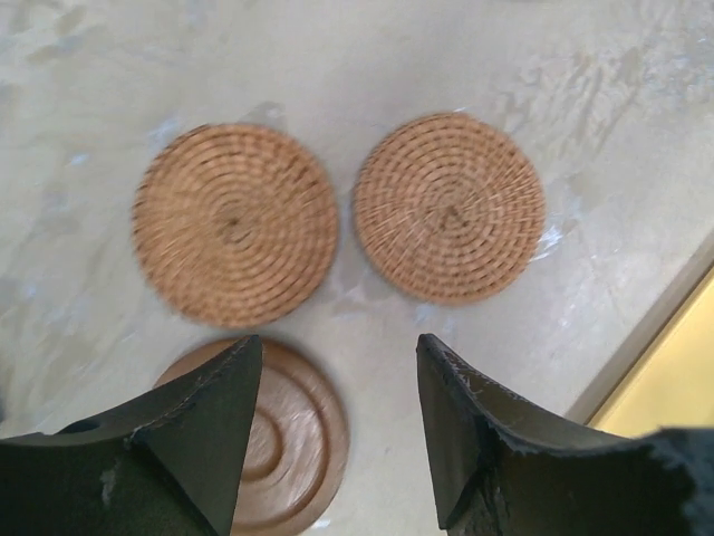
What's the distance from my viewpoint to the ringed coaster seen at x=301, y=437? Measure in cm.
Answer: around 23.0 cm
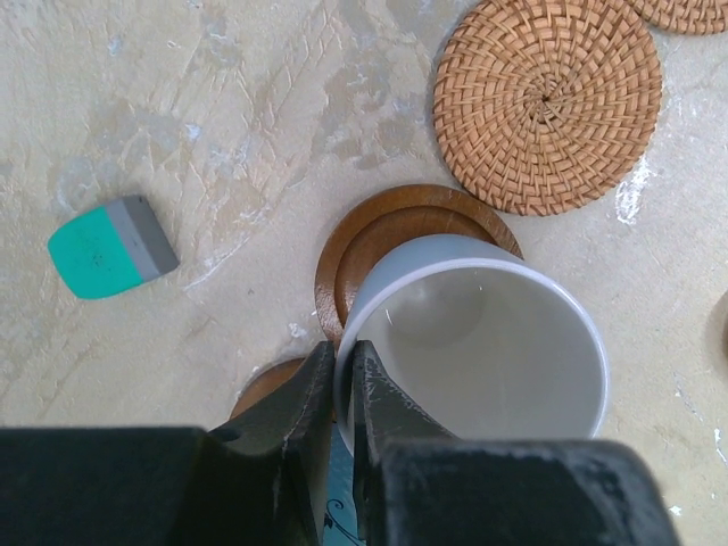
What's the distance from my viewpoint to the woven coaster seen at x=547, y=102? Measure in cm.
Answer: around 20.9 cm
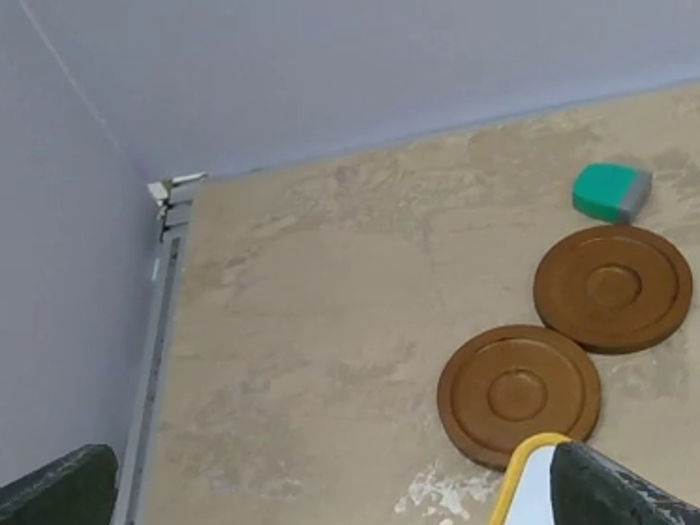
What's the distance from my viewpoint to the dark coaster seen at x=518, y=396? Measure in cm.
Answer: around 48.8 cm
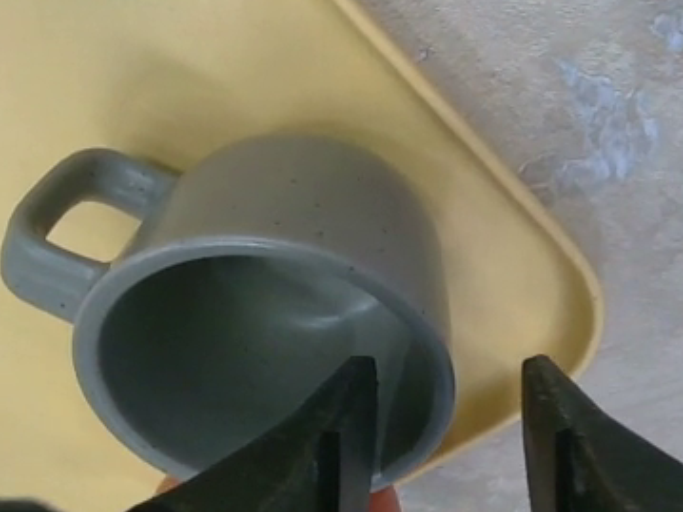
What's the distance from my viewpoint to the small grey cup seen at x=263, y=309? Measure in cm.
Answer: around 18.0 cm
